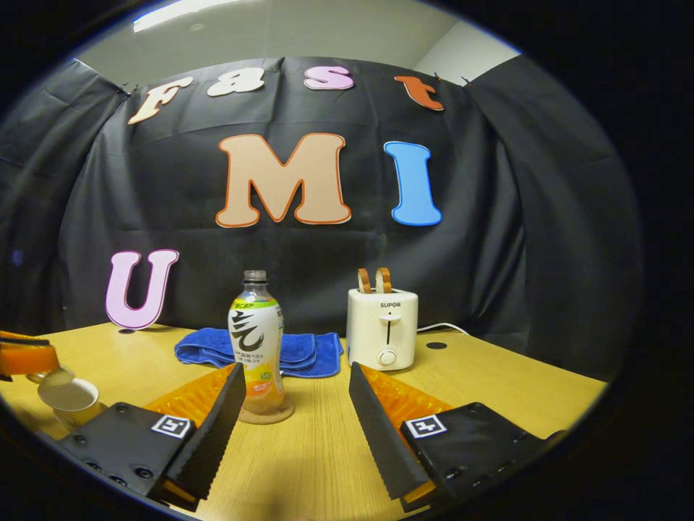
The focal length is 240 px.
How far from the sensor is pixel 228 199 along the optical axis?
0.583 m

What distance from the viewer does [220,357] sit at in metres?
0.364

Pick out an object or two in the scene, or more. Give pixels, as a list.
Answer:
- ceiling strip light (183, 7)

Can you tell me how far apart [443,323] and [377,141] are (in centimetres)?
67.9

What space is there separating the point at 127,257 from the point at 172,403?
0.818 m

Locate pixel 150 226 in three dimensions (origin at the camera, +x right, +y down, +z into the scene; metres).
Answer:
(-0.629, -0.135, 0.545)

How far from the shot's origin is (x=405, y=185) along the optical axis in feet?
2.128

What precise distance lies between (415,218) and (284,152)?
0.445 metres

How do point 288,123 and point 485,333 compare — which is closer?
point 288,123

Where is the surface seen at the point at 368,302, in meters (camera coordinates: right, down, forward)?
(0.038, 0.081, 0.394)

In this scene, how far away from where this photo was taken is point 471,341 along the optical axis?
55.0 cm

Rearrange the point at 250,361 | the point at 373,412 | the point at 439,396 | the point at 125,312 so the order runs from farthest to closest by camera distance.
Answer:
the point at 125,312
the point at 439,396
the point at 250,361
the point at 373,412

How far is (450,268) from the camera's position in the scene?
66.8 cm

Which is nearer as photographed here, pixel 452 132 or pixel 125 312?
pixel 125 312

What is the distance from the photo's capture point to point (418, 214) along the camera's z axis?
0.654 meters

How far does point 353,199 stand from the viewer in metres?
0.632

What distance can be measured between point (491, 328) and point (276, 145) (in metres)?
1.014

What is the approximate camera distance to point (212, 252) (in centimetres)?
58.7
